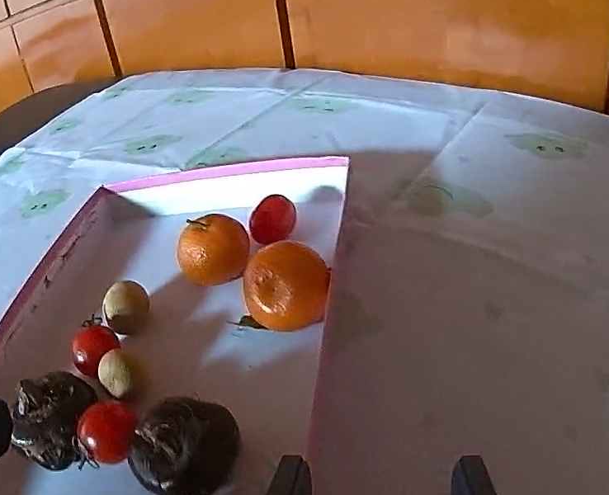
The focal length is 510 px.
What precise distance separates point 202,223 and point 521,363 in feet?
0.572

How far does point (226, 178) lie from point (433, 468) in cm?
22.8

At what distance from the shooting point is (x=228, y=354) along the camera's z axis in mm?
237

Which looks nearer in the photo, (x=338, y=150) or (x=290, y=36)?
(x=338, y=150)

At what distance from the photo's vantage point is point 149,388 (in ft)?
0.749

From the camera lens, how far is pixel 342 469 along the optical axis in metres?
0.183

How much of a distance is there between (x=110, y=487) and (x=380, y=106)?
37.8cm

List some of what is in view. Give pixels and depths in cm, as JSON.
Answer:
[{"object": "orange", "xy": [285, 287], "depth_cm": 22.2}]

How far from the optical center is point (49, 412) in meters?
0.195

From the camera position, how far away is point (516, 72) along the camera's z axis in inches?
17.79

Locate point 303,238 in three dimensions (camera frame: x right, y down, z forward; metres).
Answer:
(-0.001, -0.005, 0.300)

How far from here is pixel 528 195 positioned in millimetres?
309

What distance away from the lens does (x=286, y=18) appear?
0.586m

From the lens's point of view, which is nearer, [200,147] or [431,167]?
[431,167]

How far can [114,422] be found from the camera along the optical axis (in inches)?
7.49

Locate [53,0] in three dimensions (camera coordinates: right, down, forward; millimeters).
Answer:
(-481, -478, 792)

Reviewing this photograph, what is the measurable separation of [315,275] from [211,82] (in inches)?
17.64

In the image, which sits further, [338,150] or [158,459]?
[338,150]
